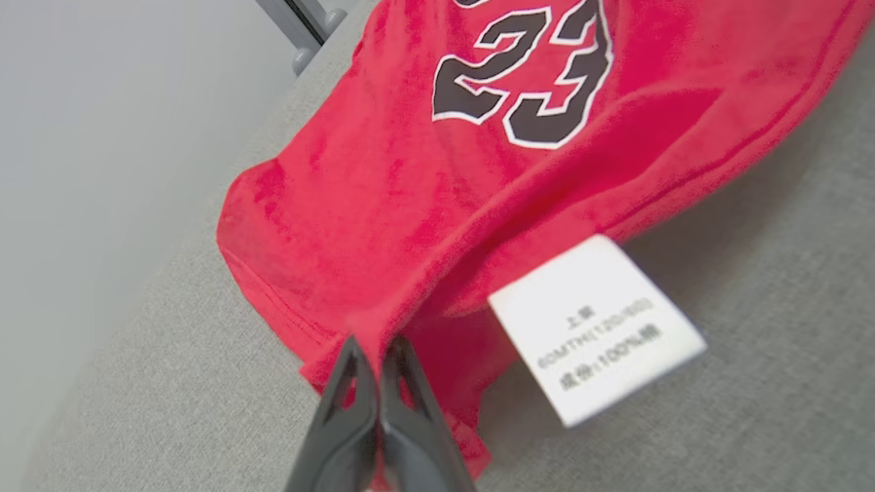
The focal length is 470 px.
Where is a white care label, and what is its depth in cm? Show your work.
Location: (594, 330)
Edge pixels: (527, 365), (658, 288)
Size in the image = √((658 - 527)² + (365 - 288)²) = 152 px
Real size ≈ 2.8 cm
Depth = focal length × real size / size in the image = 470 × 2.8 / 152 = 8.7 cm
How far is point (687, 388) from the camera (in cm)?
15.2
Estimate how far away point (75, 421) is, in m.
0.370
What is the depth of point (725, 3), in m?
0.151
